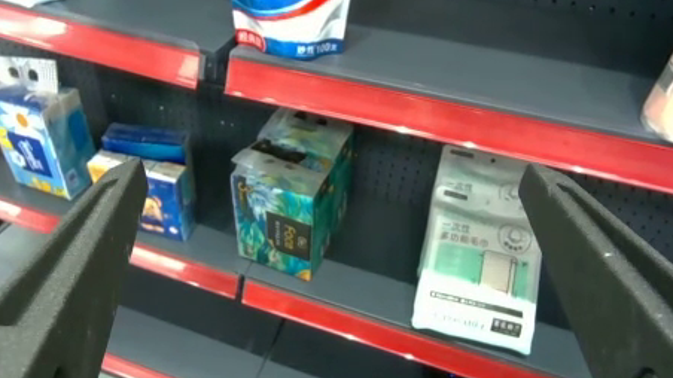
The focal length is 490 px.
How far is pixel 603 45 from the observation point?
613mm

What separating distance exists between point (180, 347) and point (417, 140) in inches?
26.06

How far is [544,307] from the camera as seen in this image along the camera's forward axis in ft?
2.612

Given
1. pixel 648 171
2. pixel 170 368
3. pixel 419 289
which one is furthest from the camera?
pixel 170 368

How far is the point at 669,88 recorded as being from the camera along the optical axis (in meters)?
0.465

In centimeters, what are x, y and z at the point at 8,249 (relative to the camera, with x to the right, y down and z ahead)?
(-83.3, 15.4, 117.8)

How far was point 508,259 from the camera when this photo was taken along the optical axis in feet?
2.463

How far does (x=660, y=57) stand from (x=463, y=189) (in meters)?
0.303

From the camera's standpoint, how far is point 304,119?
0.781 meters

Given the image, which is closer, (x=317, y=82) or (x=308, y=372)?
(x=317, y=82)

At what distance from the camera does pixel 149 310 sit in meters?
1.088

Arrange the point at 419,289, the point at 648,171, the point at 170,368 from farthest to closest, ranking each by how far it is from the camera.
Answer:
the point at 170,368 > the point at 419,289 > the point at 648,171

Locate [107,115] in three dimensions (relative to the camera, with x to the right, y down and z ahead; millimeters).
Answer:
(-474, -153, 987)

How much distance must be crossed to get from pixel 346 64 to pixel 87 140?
0.573 meters

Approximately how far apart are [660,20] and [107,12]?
689 millimetres

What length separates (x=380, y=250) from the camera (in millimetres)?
847

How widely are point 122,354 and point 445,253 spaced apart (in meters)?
0.711

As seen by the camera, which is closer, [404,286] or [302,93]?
[302,93]

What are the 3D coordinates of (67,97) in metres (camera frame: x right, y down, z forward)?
(-0.454, -0.155, 0.798)

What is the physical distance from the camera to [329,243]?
84.3 cm

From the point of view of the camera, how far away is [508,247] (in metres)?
0.757

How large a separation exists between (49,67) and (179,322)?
0.597 m

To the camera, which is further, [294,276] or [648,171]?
[294,276]
